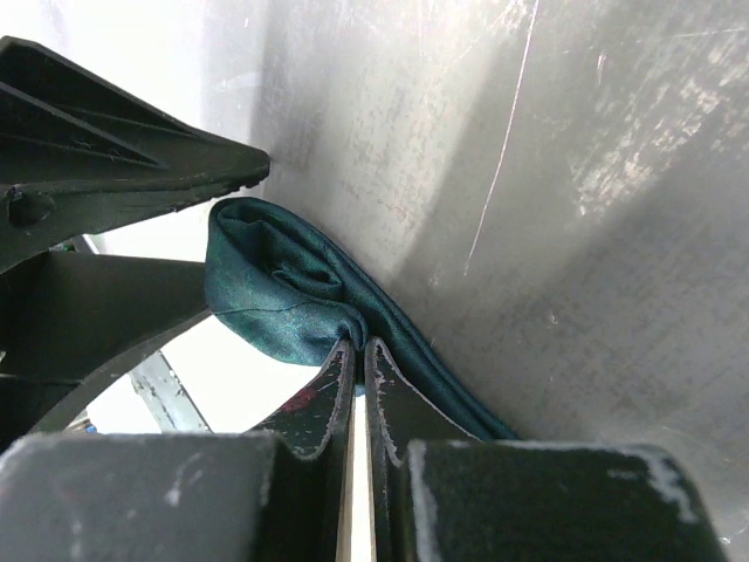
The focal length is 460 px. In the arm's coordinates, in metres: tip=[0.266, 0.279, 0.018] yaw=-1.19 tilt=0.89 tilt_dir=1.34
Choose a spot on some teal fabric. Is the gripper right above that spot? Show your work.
Teal fabric: at (284, 287)
Spot straight below the gripper: (378, 339)
Error right in the picture ~ -0.019 m
Error up in the picture ~ 0.020 m
Picture right, in the arm's axes = (cos(yaw), sin(yaw)) = (cos(-1.19), sin(-1.19)) = (0.372, -0.928)
Picture up, in the arm's axes = (-sin(yaw), cos(yaw)) = (0.928, 0.372)
Move = error right * picture right + error up * picture up = -0.019 * (0.372, -0.928) + 0.020 * (0.928, 0.372) = (0.011, 0.025) m
Goal = tip + move = (0.266, 0.279) + (0.011, 0.025) = (0.277, 0.304) m
Length of the move = sqrt(0.011**2 + 0.025**2) = 0.027 m
Lined up (within 0.02 m)? 0.027 >= 0.02, so no
